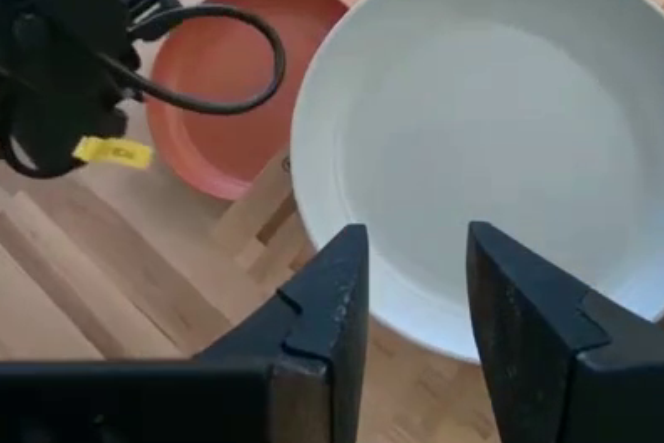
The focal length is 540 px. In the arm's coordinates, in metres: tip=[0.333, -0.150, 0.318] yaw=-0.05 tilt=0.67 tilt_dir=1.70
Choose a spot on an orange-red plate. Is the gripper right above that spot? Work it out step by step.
Orange-red plate: at (213, 59)
Spot straight below the gripper: (435, 291)
Offset right in the picture ≈ -0.194 m
Offset up in the picture ≈ 0.209 m
Picture right, in the arm's axes = (cos(yaw), sin(yaw)) = (cos(-0.05), sin(-0.05)) = (0.999, -0.050)
Picture up, in the arm's axes = (-sin(yaw), cos(yaw)) = (0.050, 0.999)
Move = offset right * picture right + offset up * picture up = -0.194 * (0.999, -0.050) + 0.209 * (0.050, 0.999) = (-0.183, 0.218) m
New position = tip + move = (0.333, -0.150) + (-0.183, 0.218) = (0.150, 0.068) m
Distance to move = sqrt((-0.183)^2 + 0.218^2) = 0.285 m
Lined up (within 0.02 m)? 0.285 >= 0.02, so no
